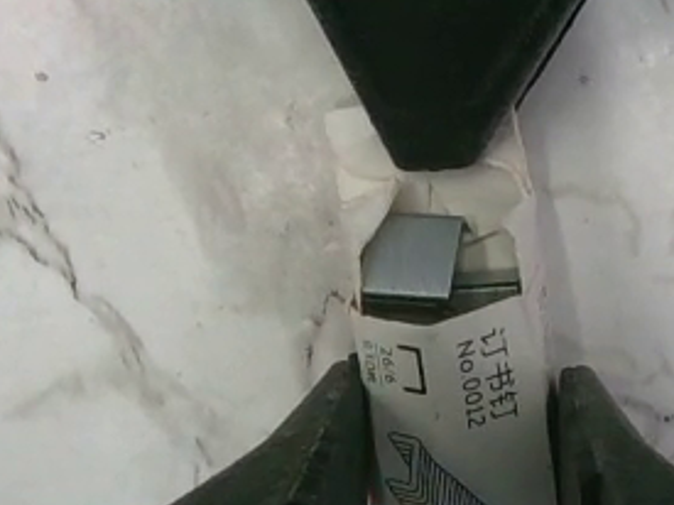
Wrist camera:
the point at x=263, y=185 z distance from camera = 14.9 cm
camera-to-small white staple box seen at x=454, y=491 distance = 13.5 cm
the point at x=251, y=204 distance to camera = 15.0 cm
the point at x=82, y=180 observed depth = 15.4 cm
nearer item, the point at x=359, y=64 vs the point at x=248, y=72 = the point at x=359, y=64
